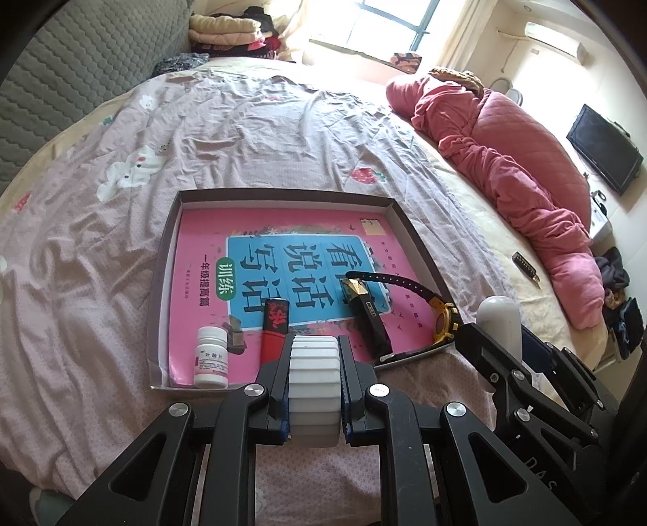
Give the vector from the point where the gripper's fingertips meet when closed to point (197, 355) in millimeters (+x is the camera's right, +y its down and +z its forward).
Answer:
(-92, 24, 37)

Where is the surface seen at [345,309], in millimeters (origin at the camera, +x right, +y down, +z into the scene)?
(26, 33, 253)

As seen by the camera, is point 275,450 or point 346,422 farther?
point 275,450

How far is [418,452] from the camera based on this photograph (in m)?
0.051

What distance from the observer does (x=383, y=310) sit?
265 mm

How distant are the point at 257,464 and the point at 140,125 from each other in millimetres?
609

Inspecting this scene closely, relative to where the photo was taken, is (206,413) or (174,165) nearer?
(206,413)

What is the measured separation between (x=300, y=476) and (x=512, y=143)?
3.415ft

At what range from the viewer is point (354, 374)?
0.295 ft

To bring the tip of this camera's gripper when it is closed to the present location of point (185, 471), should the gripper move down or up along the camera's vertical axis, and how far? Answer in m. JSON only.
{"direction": "down", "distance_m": 0.022}

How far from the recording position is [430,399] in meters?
0.224

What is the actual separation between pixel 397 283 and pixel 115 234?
0.343m

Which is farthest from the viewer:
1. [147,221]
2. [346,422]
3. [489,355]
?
[147,221]

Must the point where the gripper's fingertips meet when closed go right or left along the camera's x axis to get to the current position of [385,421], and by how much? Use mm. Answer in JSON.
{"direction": "right", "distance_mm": 21}

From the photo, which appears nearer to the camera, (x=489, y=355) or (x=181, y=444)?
(x=181, y=444)

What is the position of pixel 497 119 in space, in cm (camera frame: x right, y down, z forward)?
(67.0, -58.9, 61.3)

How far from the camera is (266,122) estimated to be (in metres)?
0.469

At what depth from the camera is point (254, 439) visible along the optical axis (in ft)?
0.218

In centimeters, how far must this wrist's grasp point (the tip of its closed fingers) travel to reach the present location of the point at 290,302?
11.4

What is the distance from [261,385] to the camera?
81 mm

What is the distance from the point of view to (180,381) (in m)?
0.165

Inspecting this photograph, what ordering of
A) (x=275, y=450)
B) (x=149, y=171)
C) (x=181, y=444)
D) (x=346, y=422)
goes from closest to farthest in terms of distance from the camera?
(x=181, y=444), (x=346, y=422), (x=275, y=450), (x=149, y=171)

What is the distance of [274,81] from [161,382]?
3.110ft

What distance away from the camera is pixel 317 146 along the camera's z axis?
45.8cm

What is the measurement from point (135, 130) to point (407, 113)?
3.159 feet

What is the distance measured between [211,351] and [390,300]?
19.5 cm

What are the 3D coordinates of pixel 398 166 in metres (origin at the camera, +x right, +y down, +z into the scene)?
(0.184, -0.256, 0.520)
